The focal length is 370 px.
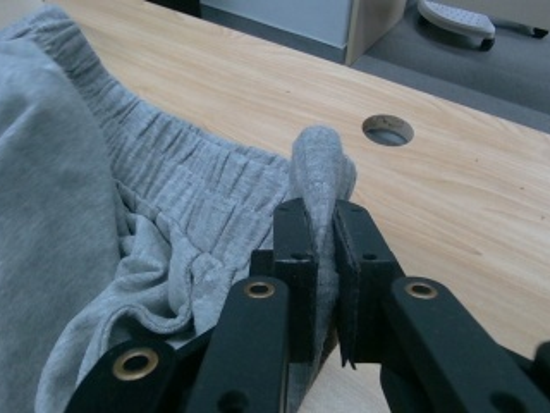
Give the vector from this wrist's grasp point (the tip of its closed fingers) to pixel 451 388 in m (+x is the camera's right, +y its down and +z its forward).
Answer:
(0.011, 0.017, -0.065)

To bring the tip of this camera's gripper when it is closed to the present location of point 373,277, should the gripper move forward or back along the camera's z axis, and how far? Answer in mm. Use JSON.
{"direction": "back", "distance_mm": 36}

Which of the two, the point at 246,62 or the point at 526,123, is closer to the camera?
the point at 246,62

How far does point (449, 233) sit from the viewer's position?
0.914 feet

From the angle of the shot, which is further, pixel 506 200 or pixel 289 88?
pixel 289 88

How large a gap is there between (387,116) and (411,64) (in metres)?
1.421

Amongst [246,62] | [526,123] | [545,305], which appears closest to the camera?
[545,305]

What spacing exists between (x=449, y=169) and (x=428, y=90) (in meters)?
1.312

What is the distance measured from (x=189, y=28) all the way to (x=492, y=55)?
5.405 ft

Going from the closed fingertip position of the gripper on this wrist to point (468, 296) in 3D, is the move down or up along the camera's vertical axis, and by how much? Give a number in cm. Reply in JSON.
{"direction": "down", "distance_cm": 5.4}

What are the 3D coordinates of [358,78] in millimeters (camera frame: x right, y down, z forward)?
(95, -145, 420)

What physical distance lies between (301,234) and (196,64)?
0.403m

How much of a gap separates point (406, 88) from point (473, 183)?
0.148 meters

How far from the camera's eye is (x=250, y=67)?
1.425ft

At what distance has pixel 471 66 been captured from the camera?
1.594 meters

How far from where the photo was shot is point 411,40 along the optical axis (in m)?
1.751

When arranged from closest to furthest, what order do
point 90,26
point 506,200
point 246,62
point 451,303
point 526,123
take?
point 451,303, point 506,200, point 246,62, point 90,26, point 526,123

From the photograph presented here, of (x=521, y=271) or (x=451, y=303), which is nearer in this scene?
(x=451, y=303)

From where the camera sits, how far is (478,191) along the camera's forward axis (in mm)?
306

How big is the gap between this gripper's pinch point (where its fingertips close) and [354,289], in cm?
3.7

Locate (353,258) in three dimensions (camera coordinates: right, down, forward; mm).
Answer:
(17, 11, 80)

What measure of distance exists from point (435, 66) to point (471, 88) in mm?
200

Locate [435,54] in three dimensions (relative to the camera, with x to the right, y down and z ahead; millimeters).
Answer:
(728, -688, 1662)

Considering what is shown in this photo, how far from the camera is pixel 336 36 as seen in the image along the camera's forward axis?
61.01 inches

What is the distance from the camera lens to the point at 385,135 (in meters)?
0.359

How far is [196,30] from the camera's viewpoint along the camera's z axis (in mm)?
500

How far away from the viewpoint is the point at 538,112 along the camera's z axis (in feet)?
4.529
